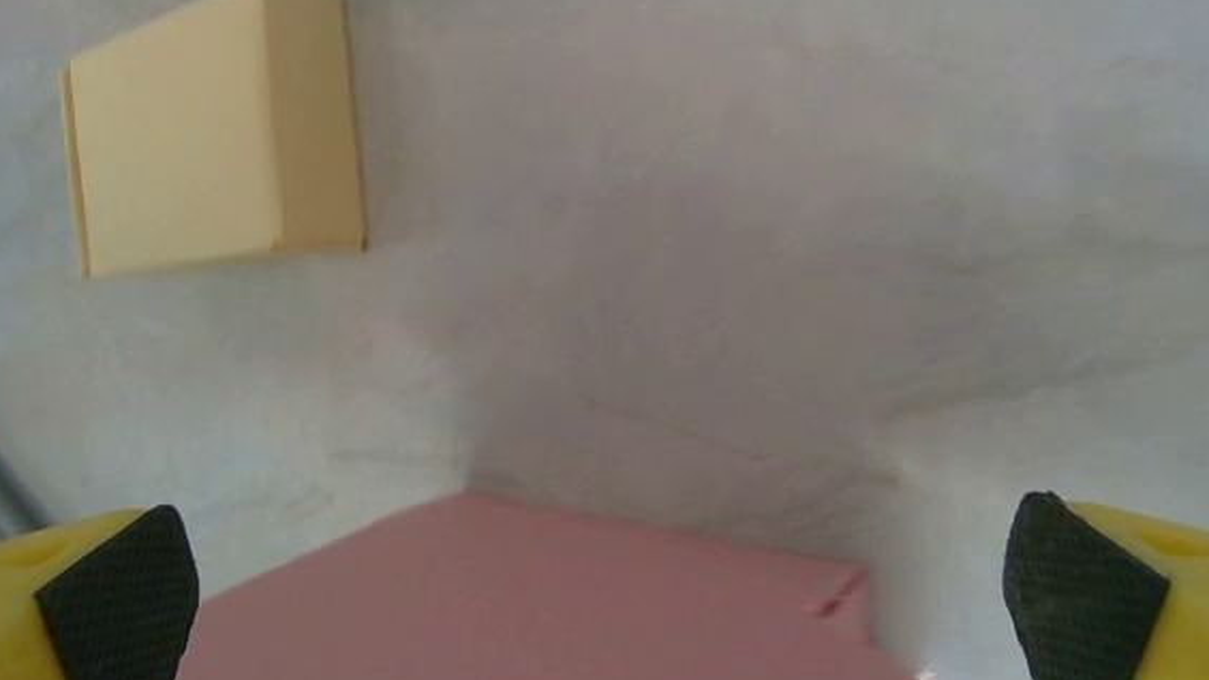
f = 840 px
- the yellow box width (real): 100 millimetres
